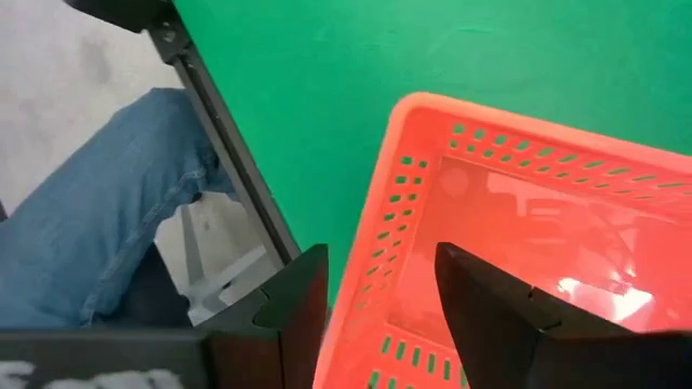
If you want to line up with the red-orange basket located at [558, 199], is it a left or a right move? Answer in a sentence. To reach the red-orange basket, the hand has to go right.
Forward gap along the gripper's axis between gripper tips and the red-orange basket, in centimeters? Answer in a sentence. For the fingertips to be even with the red-orange basket, the arm must advance 5.3 cm.
